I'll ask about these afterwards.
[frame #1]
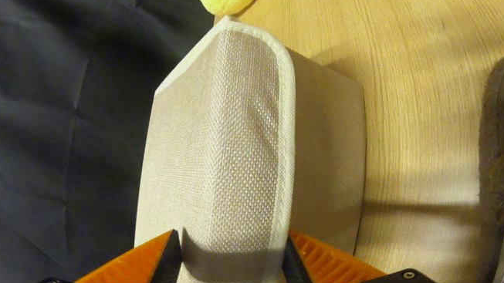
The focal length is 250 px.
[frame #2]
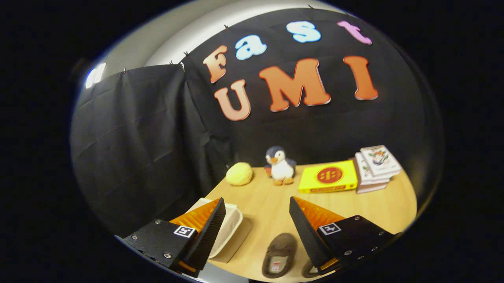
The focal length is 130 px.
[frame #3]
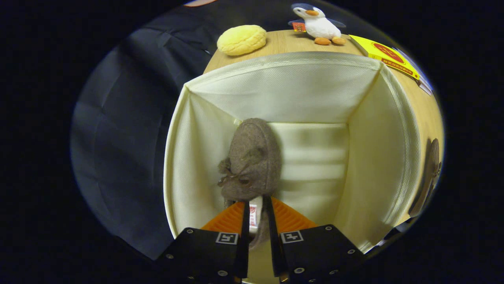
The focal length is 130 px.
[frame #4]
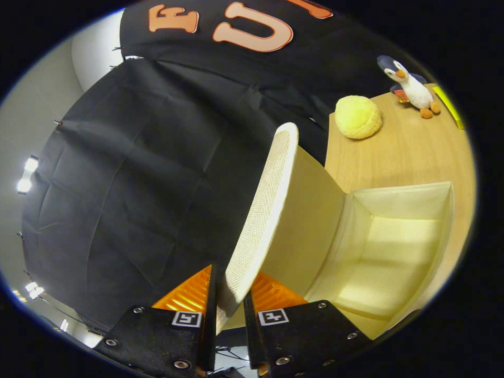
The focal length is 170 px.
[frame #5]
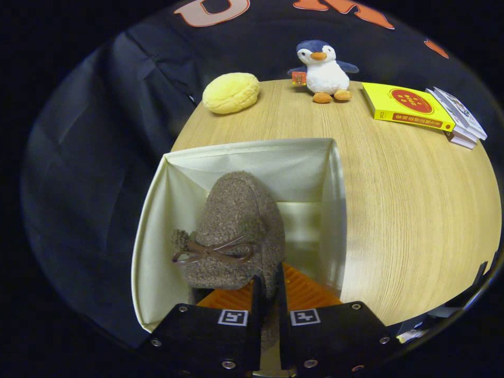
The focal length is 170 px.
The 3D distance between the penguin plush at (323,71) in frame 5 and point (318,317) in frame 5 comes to 20.6 inches.
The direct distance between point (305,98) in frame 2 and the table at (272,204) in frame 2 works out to 26.8 inches.
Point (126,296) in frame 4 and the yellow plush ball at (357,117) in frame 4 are 51.9 inches apart.
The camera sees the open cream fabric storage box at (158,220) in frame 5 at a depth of 8.4 inches.
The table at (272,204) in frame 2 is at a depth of 20.1 inches.
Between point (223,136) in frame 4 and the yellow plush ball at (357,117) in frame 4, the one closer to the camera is the yellow plush ball at (357,117) in frame 4.
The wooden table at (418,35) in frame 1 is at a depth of 7.4 inches.
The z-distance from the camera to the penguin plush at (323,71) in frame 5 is 12.5 inches.
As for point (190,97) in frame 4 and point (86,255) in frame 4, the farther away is point (190,97) in frame 4.
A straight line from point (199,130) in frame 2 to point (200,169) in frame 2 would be 17.4 inches long.
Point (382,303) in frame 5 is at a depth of 6.6 inches.
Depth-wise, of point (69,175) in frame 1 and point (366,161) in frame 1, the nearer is point (366,161) in frame 1.
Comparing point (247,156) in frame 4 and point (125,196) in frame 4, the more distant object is point (247,156) in frame 4.
